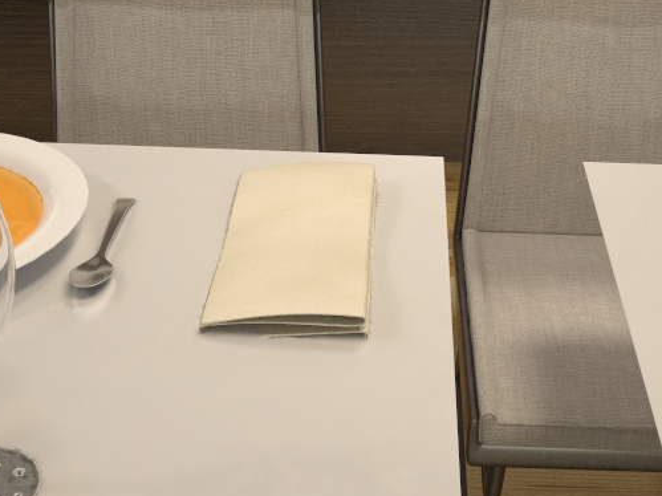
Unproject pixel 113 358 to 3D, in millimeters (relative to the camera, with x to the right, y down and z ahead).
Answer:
(-175, 88, 978)

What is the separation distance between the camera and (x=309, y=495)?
85 cm

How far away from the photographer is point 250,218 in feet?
3.78

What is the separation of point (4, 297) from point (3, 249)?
3 centimetres

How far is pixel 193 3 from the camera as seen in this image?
160cm

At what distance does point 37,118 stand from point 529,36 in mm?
1641

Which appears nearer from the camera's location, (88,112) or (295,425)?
(295,425)

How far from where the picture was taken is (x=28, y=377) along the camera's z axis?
0.96 m

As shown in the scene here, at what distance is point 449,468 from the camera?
87 centimetres

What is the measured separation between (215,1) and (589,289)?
642mm

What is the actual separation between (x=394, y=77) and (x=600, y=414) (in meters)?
1.56

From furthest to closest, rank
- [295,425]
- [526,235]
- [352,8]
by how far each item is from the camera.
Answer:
1. [352,8]
2. [526,235]
3. [295,425]

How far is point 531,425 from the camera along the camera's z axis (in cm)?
134

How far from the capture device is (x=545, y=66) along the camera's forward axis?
5.29 feet

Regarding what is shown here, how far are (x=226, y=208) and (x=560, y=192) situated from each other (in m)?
0.67

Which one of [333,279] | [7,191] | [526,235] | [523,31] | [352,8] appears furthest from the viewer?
[352,8]

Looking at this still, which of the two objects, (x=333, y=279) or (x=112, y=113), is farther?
(x=112, y=113)

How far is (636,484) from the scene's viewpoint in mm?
1943

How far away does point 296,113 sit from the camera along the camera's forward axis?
167 centimetres

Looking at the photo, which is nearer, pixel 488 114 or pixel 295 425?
pixel 295 425

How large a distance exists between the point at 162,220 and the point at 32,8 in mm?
1759

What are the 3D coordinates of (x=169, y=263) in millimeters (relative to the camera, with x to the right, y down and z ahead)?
(-148, 13, 1099)

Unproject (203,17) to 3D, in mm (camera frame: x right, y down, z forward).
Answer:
(-175, -316, 1606)
